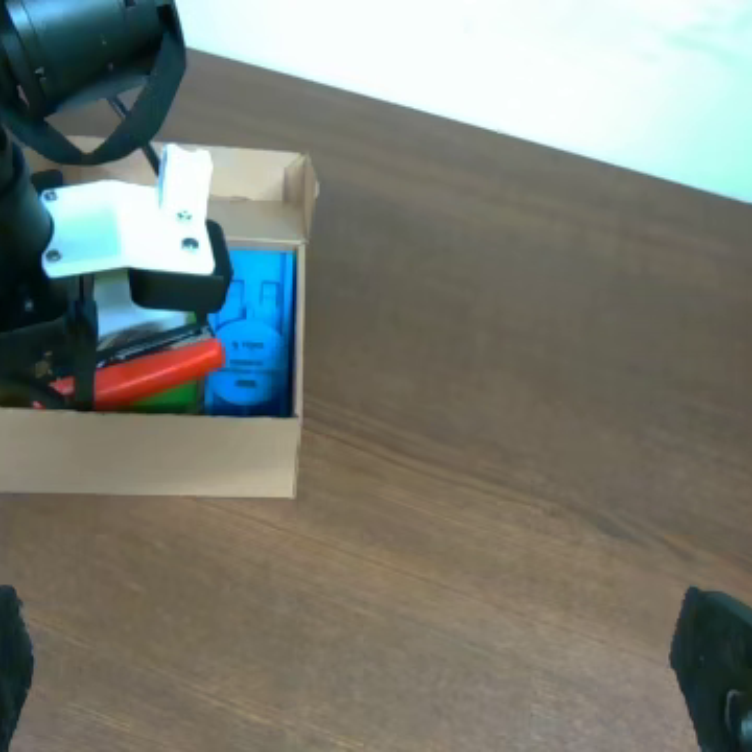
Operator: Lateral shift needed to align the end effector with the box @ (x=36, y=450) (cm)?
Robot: Left 18.2 cm.
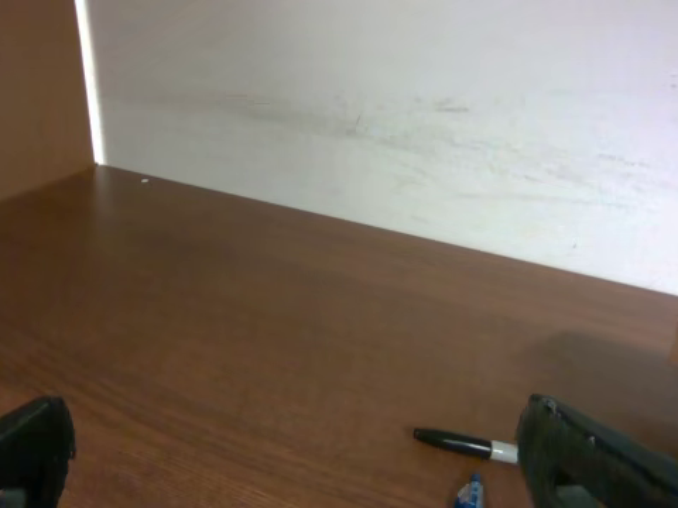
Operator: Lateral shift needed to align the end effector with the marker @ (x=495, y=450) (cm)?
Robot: Right 13.1 cm.
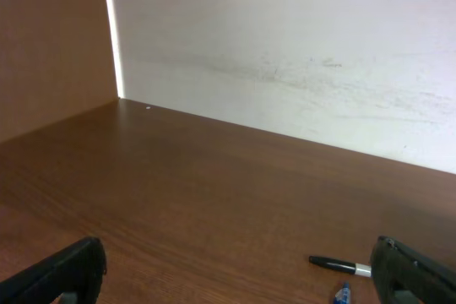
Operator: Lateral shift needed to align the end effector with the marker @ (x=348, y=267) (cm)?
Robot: Right 12.1 cm.
